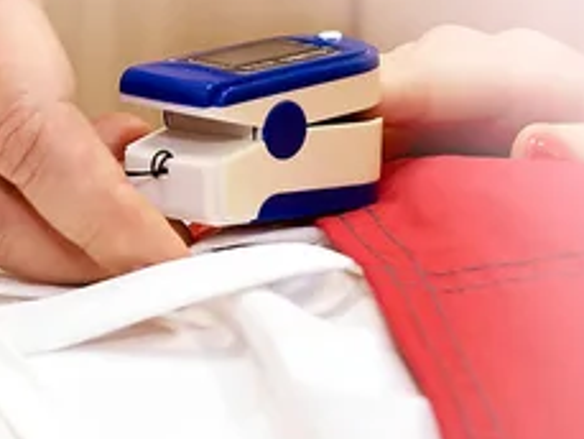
<question>Where along the depth axis is the white oximeter clip, counting from the camera?</question>
<answer>Roughly 47.3 cm.</answer>
<question>Quick one: depth of point [281, 202]?</question>
<answer>Roughly 47.9 cm.</answer>
<question>Give the depth of point [506, 253] relative to the camera.</question>
<answer>Roughly 43.5 cm.</answer>
<question>Please tell me the depth of point [29, 116] as seen from the camera.</question>
<answer>Roughly 46.4 cm.</answer>
<question>How far is point [116, 213] from me, looking through this camera?</question>
<answer>Roughly 46.2 cm.</answer>
